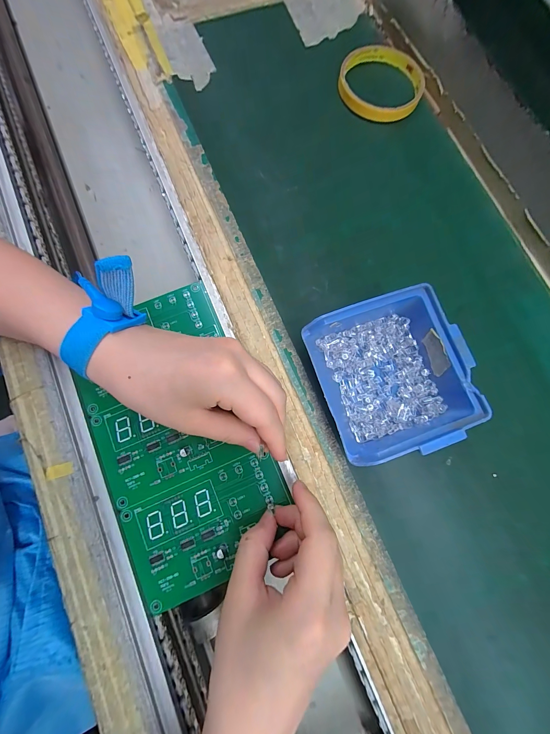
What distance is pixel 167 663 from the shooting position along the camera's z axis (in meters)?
0.208

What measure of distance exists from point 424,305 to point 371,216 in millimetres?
110

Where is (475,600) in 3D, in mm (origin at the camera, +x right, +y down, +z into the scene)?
(144, 167, 209)

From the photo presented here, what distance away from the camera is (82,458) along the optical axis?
22.4 centimetres

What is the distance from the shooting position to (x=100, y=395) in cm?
23.7

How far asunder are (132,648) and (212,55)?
52.2 centimetres

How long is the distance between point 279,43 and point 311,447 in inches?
16.11

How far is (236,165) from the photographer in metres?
0.270

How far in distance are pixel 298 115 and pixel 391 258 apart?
17.3 cm

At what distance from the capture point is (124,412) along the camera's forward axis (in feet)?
0.773

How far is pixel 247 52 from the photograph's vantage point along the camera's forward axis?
0.995 feet

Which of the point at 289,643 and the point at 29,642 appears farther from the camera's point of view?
the point at 29,642

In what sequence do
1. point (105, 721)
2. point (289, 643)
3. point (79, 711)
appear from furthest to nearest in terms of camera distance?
point (79, 711), point (105, 721), point (289, 643)

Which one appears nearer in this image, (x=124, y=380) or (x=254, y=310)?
(x=124, y=380)

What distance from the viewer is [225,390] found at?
0.527 feet

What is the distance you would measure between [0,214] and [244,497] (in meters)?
0.322

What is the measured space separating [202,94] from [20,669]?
561 millimetres

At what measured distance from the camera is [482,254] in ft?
0.853

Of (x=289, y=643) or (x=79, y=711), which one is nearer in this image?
(x=289, y=643)

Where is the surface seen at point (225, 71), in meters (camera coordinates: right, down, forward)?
(-0.051, -0.300, 0.297)

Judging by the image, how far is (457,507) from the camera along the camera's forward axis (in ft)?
0.730

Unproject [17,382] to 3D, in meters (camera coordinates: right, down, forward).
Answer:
(-0.201, 0.012, 0.228)

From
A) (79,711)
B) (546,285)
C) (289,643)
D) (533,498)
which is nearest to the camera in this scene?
(289,643)
